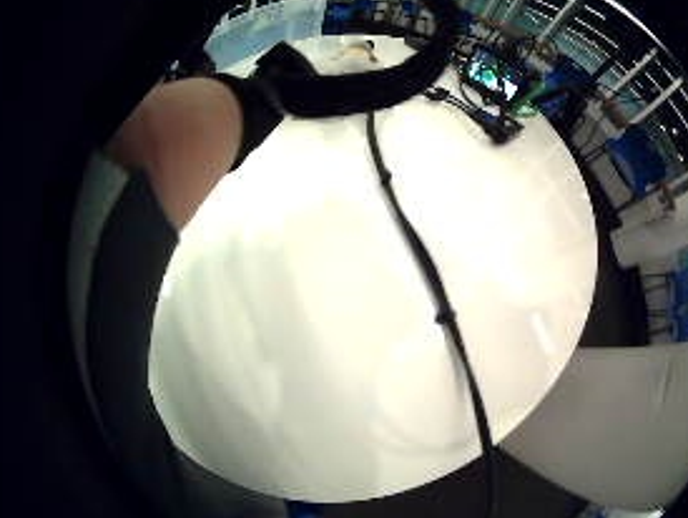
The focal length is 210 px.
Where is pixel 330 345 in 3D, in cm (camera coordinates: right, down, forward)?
(-1.5, 7.8, 17.8)

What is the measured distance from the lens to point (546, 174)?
0.188 meters

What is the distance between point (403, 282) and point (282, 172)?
19.0 centimetres

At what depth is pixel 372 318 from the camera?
0.585 feet

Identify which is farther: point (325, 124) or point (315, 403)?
point (325, 124)

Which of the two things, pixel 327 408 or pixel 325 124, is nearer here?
pixel 327 408

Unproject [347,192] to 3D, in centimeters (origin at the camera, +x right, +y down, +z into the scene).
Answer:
(0.2, -7.1, 21.4)

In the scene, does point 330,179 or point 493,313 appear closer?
point 493,313

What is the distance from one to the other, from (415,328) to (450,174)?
17.7 cm

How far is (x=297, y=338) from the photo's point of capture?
0.602 ft

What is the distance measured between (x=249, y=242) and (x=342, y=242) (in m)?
0.105

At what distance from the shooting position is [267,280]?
202 millimetres

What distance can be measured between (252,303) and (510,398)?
29.3cm

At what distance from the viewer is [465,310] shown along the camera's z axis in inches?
6.59

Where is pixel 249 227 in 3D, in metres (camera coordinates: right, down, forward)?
(-0.109, -0.035, 0.222)

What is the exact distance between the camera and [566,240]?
0.161m

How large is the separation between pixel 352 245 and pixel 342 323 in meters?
0.073

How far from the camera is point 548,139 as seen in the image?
0.671ft

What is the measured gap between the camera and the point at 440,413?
0.144 m

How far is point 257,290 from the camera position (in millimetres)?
201

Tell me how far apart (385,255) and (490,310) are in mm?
121
